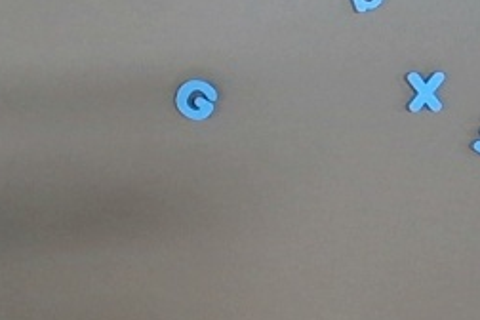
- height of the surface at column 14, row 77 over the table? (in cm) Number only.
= 0.0
